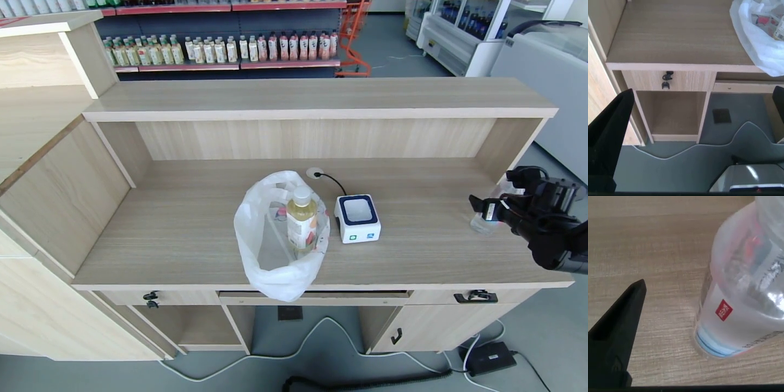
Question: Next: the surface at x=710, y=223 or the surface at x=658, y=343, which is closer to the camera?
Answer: surface at x=658, y=343

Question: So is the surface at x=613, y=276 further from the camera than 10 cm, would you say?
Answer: yes

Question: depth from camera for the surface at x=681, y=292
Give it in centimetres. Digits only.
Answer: 21.1

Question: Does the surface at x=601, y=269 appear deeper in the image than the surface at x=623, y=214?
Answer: no

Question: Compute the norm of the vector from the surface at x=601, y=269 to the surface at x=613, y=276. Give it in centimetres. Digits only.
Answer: 1.9

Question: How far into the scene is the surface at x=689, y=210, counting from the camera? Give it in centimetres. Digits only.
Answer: 27.7

